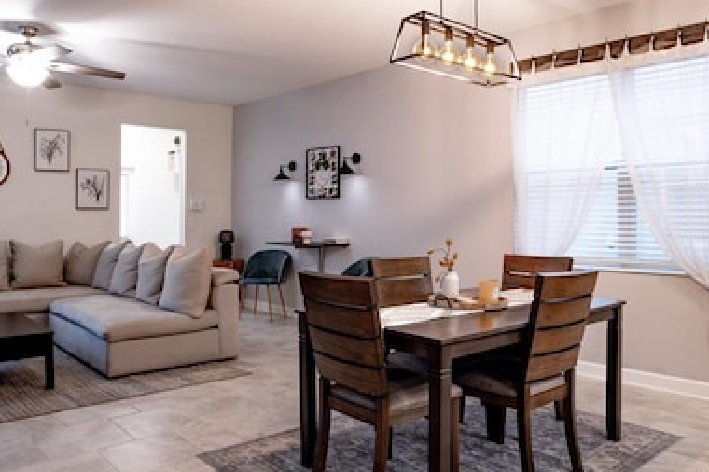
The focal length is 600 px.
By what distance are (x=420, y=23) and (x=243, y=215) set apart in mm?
5198

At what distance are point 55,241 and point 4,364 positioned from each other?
1.94 meters

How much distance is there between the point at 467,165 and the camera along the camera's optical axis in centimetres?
505

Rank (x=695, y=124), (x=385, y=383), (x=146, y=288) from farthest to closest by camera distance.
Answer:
(x=146, y=288), (x=695, y=124), (x=385, y=383)

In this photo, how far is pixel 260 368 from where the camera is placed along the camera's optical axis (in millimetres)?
4581

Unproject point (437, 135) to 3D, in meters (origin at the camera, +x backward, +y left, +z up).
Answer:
(-5.29, -0.72, 0.89)

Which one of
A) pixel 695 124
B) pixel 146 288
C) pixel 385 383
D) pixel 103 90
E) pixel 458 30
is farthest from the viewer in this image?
pixel 103 90

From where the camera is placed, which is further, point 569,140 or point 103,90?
point 103,90

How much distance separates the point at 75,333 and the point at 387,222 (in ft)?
9.54

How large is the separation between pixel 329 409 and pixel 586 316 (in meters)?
1.23

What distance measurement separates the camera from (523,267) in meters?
3.74

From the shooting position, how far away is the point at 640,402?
151 inches

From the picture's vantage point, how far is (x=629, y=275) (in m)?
4.17

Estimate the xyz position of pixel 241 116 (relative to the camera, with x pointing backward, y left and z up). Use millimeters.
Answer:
(-7622, 1459, 1535)

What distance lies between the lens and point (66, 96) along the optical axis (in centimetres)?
643

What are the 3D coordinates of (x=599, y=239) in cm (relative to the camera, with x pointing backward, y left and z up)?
(-433, -174, -3)

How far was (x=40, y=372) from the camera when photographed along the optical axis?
432cm

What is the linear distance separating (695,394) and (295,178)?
174 inches

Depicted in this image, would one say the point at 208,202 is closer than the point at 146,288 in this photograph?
No

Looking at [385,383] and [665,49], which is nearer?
[385,383]

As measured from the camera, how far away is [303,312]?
2.70 m

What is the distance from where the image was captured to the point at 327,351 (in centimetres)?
244

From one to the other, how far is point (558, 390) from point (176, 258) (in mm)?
3204
